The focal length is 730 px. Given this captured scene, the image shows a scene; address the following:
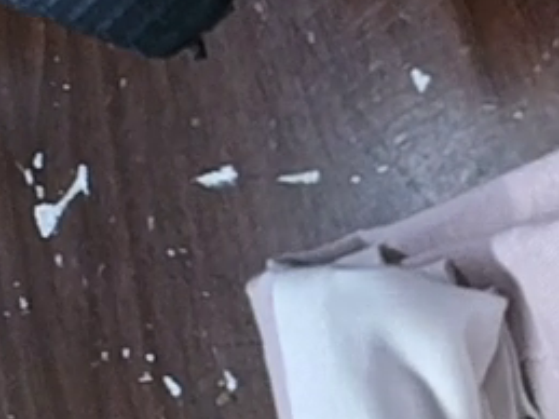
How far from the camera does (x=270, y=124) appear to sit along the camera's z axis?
0.436 feet

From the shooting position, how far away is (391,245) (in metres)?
0.111

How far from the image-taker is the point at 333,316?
0.096 m

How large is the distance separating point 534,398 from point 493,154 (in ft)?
0.112

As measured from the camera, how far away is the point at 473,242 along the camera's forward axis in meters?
0.099

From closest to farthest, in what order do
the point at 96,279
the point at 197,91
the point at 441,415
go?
the point at 441,415 < the point at 197,91 < the point at 96,279

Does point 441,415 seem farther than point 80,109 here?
No

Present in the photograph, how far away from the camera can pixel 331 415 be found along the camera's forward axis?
9.4 centimetres

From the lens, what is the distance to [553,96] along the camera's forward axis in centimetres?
9.2

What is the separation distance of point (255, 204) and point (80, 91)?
0.250ft

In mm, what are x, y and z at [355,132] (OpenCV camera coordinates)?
(12, -12, 117)

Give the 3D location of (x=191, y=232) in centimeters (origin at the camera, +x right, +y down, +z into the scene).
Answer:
(-1.8, 0.5, 15.0)

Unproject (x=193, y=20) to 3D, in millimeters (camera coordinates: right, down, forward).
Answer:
(-11, -23, 89)

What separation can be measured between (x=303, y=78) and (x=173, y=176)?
4.2cm

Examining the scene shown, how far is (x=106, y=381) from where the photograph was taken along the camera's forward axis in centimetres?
17.6

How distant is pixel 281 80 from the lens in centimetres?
13.1

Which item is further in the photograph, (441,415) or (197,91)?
(197,91)

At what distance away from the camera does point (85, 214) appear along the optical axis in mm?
183

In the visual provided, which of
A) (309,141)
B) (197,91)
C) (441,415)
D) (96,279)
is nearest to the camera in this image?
(441,415)

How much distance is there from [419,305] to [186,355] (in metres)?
0.073

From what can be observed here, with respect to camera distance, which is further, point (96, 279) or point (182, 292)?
point (96, 279)

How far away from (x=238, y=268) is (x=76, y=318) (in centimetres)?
6.8
